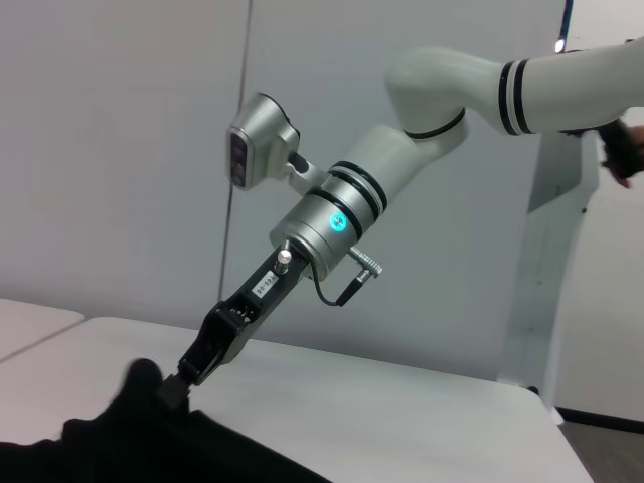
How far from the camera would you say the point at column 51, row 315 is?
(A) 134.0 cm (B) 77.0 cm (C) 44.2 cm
B
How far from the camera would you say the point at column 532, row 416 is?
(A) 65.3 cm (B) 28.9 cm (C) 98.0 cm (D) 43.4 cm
A
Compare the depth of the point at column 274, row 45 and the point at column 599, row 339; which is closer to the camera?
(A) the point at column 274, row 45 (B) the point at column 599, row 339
A
